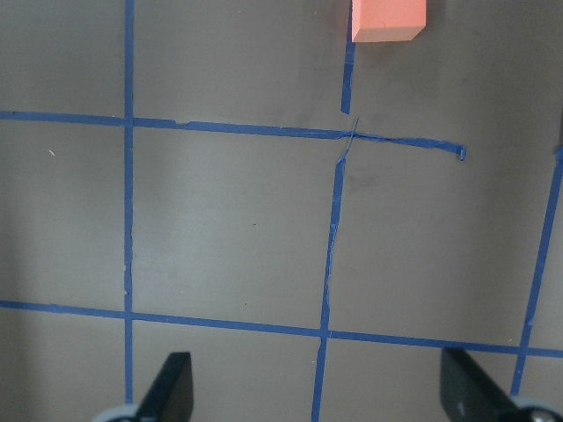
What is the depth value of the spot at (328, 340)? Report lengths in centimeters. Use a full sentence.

The camera sees the spot at (328, 340) at a depth of 50 centimeters.

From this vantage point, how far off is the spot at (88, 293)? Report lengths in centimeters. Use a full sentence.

The camera depth at the spot at (88, 293) is 51 centimeters.

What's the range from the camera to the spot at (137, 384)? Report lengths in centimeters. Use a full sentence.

Judging by eye, the spot at (137, 384) is 53 centimeters from the camera.

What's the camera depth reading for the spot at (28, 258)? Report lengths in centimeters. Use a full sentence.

The camera's distance to the spot at (28, 258) comes out to 51 centimeters.

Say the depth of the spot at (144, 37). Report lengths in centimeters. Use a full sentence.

The estimated depth of the spot at (144, 37) from the camera is 45 centimeters.

